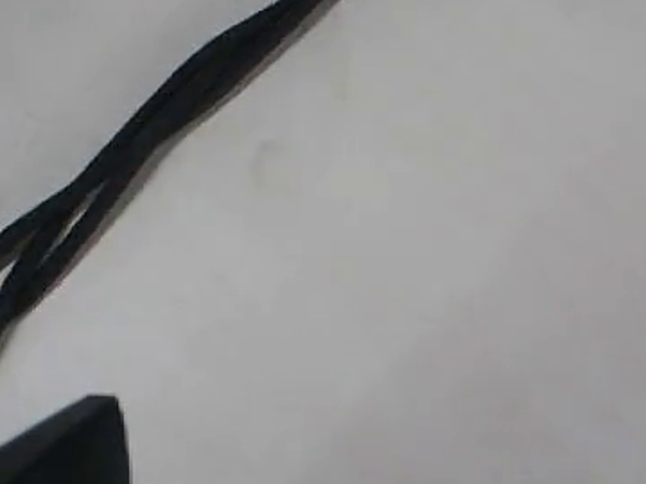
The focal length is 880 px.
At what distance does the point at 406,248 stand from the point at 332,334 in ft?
0.152

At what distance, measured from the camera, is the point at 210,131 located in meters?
0.351

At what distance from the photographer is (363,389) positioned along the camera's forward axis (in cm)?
33.8

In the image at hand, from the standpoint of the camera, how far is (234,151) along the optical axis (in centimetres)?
35.1

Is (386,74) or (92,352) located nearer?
(92,352)

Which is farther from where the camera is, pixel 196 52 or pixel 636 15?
pixel 636 15

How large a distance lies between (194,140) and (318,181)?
0.164ft

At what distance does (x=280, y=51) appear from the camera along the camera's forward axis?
0.363 m

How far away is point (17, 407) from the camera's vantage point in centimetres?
31.7

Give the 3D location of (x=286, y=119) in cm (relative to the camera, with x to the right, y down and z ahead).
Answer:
(-1.4, -4.9, 35.7)

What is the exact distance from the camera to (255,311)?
13.30 inches

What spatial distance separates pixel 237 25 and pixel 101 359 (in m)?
0.138

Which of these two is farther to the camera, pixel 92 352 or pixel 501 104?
pixel 501 104

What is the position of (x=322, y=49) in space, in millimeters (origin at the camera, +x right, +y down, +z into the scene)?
(0, -79, 367)

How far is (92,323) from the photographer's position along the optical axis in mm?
328

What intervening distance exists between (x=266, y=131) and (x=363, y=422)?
12.0cm

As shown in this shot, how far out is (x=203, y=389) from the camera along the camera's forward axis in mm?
328

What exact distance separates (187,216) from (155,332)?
45mm

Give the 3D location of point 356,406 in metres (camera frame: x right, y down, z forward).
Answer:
(0.013, 0.062, 0.336)

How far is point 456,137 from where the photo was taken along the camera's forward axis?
368 millimetres

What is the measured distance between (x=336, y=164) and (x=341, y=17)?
0.064 metres
